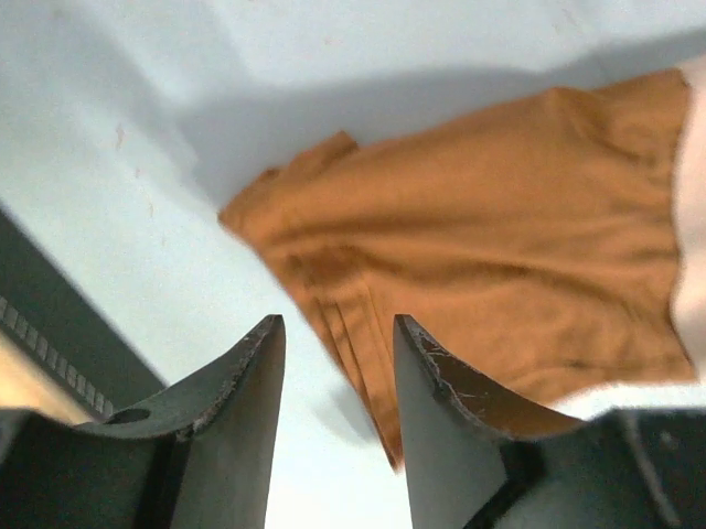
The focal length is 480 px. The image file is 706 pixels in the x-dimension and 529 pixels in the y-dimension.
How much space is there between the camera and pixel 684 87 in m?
0.21

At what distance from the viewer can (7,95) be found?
0.544ft

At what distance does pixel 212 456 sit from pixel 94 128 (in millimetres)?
156

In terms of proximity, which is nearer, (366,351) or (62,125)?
(62,125)

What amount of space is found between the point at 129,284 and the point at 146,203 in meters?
0.04

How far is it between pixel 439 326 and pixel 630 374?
0.12 m

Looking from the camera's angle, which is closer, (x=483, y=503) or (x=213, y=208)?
(x=483, y=503)

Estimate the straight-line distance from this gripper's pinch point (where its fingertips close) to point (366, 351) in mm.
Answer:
86

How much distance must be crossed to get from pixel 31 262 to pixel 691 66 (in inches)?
11.37

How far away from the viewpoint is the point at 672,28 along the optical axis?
8.06 inches

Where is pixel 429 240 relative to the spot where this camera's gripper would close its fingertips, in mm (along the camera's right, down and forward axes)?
(38, -30, 58)

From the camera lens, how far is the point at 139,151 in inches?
7.16

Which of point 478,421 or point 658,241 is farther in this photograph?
point 658,241

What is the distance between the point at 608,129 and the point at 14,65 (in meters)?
0.23

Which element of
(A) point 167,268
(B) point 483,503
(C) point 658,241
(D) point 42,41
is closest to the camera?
(B) point 483,503

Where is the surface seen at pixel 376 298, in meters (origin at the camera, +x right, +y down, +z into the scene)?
(0.011, 0.015, 0.219)

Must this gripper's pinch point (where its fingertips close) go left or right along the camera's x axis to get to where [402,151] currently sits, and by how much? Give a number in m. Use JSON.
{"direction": "right", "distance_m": 0.025}

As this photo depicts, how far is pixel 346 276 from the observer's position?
21.2 cm

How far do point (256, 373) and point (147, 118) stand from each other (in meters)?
0.13

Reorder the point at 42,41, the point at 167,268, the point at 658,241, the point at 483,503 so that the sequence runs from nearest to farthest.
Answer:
the point at 483,503 → the point at 42,41 → the point at 167,268 → the point at 658,241

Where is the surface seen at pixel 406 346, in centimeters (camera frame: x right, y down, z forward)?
(1.3, 2.0, 11.4)

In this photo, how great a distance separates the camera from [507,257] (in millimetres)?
213

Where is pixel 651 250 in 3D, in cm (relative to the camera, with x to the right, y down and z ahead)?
(14.4, -0.7, 23.1)

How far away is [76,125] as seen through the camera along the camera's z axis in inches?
6.85

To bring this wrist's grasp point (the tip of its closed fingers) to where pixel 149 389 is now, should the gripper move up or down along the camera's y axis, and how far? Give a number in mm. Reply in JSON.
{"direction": "down", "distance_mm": 37}

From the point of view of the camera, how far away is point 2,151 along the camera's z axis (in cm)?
17.3

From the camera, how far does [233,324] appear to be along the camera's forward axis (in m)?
0.22
